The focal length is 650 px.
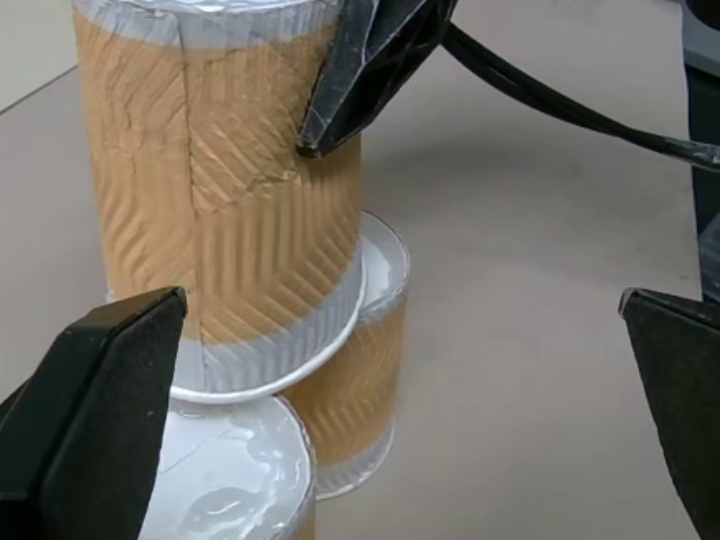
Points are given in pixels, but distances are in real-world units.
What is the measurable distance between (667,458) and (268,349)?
0.084 m

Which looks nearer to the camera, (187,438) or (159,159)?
(159,159)

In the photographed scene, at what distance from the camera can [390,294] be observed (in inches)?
7.36

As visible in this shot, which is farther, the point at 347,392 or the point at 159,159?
the point at 347,392

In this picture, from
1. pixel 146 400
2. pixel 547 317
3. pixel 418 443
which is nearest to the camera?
pixel 146 400

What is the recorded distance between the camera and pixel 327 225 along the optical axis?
140 millimetres

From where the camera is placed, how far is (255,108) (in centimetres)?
11.4

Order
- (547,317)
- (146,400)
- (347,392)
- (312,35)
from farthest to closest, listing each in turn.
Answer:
(547,317)
(347,392)
(312,35)
(146,400)

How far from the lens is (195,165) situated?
118 millimetres

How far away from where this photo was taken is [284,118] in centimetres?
11.8

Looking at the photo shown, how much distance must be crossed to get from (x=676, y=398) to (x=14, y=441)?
0.081 metres

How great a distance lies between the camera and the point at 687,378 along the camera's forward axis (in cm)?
8.6

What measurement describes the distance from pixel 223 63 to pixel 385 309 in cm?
9.5

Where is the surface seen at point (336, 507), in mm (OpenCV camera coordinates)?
(-8, 79, 217)

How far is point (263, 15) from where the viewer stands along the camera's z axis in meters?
0.107

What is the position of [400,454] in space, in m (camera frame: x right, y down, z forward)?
(0.014, 0.067, 0.235)

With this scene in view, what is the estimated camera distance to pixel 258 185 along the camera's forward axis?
4.82 inches

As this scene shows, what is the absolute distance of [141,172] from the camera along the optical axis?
4.78 inches

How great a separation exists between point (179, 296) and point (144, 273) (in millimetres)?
37

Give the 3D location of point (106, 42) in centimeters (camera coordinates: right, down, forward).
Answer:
(-4.4, -3.9, 11.0)

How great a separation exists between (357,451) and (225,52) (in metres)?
0.148

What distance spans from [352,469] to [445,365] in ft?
0.218

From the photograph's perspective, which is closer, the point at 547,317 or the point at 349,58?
the point at 349,58
